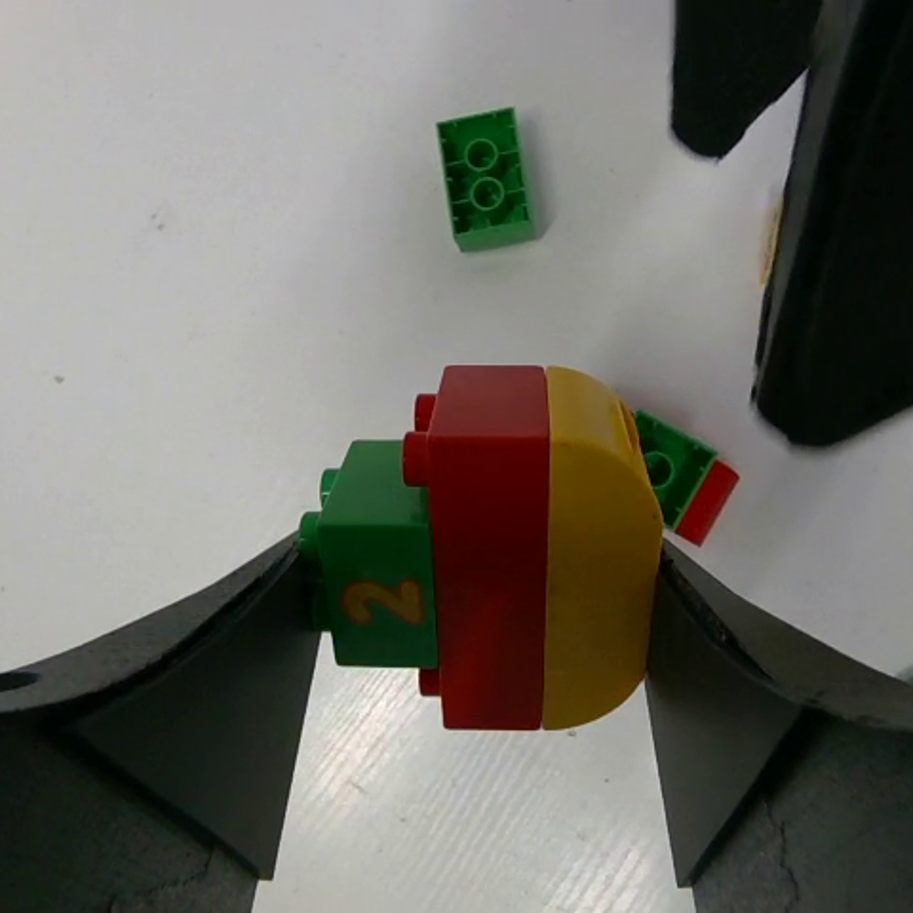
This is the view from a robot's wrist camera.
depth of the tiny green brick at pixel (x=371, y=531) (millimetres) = 122
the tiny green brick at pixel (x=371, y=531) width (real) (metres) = 0.019
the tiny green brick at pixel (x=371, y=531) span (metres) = 0.043
